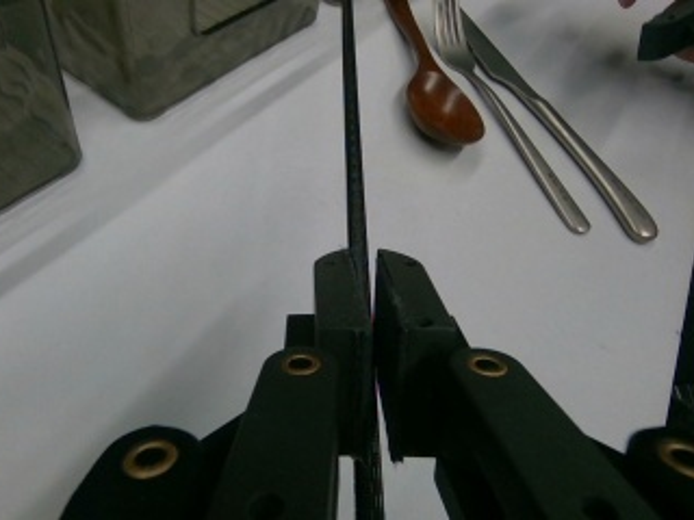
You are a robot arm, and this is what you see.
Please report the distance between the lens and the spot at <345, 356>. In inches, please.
The depth is 3.1in.
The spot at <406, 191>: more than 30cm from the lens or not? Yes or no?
No.
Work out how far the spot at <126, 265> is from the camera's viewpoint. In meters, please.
Depth: 0.179m.
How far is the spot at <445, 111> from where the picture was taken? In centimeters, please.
I'd estimate 25.4cm.
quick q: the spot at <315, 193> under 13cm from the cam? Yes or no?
No.
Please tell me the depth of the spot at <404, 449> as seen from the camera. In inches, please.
3.1in.
